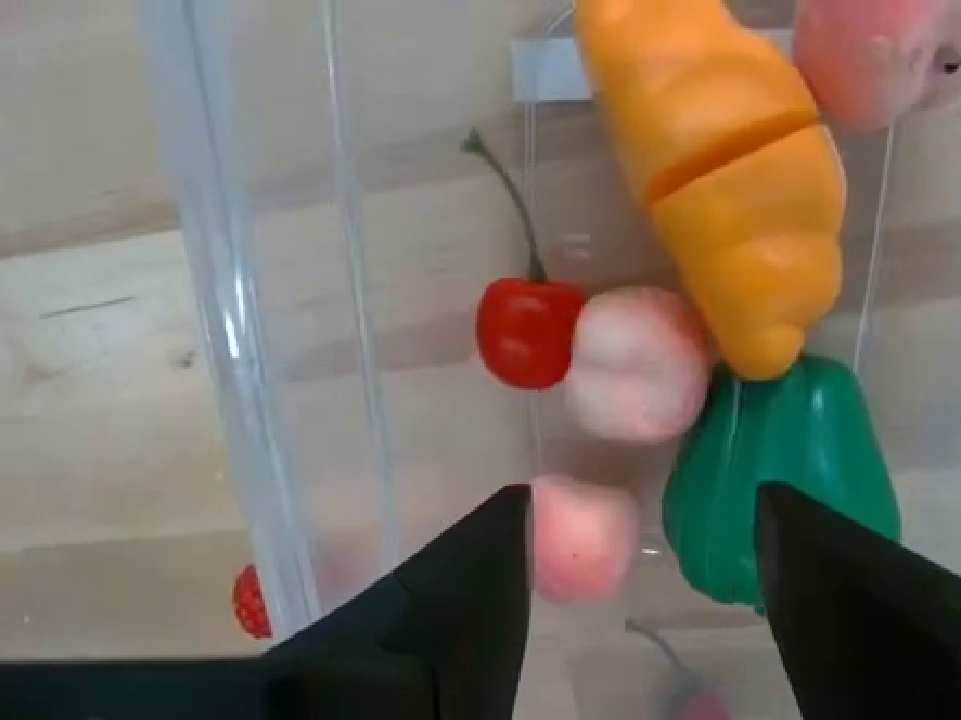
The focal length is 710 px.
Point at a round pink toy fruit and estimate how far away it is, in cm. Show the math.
Position in the image: (584, 517)
Edge pixels: (584, 484), (584, 599)
Size in the image = 599 - 484 = 115 px
Actual size ≈ 2.7 cm
Depth = focal length · actual size / size in the image = 710 · 2.7 / 115 = 16.7 cm
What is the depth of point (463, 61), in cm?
15.0
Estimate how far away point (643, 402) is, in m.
0.141
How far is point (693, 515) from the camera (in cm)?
14.6
